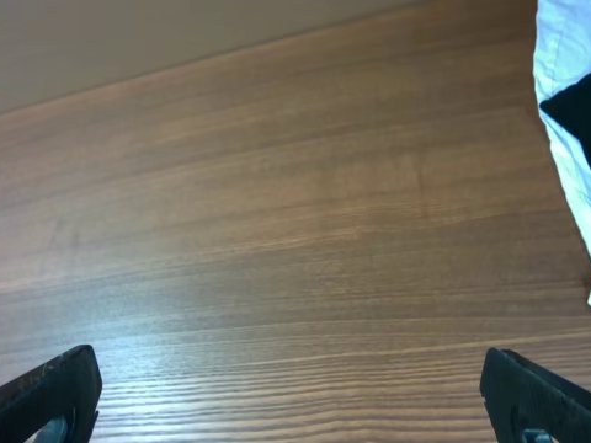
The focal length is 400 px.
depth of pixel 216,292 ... 0.431 m
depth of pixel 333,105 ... 0.534 m
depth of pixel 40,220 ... 0.561 m
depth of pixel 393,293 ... 0.382 m
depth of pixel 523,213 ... 0.390 m
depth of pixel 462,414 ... 0.317 m
